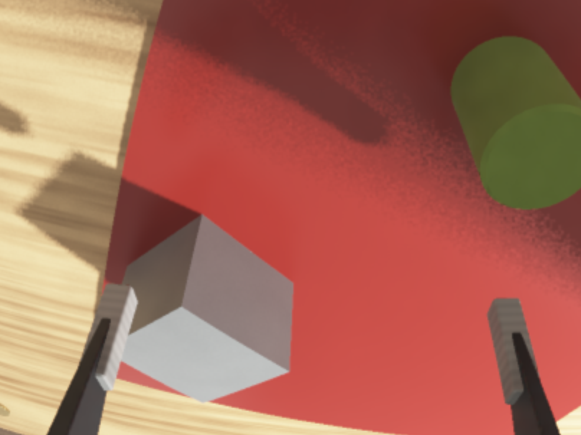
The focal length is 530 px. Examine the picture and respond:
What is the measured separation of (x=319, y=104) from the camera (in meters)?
0.14

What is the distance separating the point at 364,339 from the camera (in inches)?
8.70

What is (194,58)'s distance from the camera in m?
0.13

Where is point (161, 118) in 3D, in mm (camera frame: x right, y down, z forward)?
(-37, -28, 147)

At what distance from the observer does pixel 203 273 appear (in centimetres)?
15.9

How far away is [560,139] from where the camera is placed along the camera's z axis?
0.10 m

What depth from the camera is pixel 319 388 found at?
0.25 meters

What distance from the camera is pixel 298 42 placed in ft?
0.42

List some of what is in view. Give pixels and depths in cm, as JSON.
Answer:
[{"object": "cylinder", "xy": [524, 124], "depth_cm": 10.1}, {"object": "block", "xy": [207, 315], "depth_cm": 15.2}]

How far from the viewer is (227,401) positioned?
0.885ft

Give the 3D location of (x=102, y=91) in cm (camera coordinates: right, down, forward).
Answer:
(-5.5, -3.6, 14.4)
